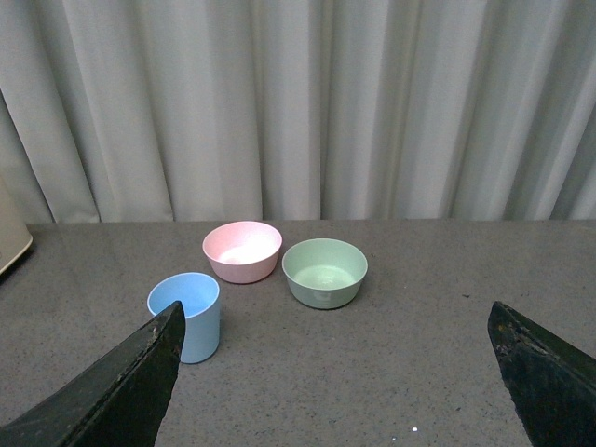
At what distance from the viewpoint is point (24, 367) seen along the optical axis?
421 millimetres

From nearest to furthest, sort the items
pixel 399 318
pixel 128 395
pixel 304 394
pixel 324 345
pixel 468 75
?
pixel 128 395
pixel 304 394
pixel 324 345
pixel 399 318
pixel 468 75

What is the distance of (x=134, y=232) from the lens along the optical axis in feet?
2.23

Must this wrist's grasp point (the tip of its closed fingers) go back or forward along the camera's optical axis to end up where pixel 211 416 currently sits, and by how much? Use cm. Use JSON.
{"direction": "forward", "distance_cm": 26.7}

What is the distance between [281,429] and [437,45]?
1.940 feet

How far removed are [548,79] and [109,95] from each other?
70.7 cm

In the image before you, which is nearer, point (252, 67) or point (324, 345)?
point (324, 345)

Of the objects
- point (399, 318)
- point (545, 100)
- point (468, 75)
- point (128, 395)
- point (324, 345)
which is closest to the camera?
point (128, 395)

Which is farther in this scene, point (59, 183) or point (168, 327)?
point (59, 183)

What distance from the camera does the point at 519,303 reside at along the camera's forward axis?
511 millimetres

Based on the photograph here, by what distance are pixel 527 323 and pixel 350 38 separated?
1.944 ft

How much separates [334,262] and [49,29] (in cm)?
54.9

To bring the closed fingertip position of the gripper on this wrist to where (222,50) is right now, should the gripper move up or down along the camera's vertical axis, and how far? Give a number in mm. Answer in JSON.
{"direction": "up", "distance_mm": 289}

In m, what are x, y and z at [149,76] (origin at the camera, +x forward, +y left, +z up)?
(0.585, 0.237, 0.241)

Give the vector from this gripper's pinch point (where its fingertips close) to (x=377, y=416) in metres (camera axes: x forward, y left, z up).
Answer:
(0.266, -0.071, -0.165)

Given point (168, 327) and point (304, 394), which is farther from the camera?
point (304, 394)

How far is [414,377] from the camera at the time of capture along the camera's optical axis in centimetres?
40.5

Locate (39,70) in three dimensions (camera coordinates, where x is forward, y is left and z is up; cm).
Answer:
(55.5, 39.1, 23.8)

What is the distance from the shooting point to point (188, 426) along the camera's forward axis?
35.8 centimetres

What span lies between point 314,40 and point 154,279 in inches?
17.06

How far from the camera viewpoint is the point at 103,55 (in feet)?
1.76

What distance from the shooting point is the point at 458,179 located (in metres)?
0.72

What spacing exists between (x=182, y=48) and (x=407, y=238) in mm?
482

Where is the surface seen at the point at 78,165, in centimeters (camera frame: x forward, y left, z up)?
(65.0, 38.9, 11.1)

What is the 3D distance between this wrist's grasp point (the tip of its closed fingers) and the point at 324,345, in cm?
36.6

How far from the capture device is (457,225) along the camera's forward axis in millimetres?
703

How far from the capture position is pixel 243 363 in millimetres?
423
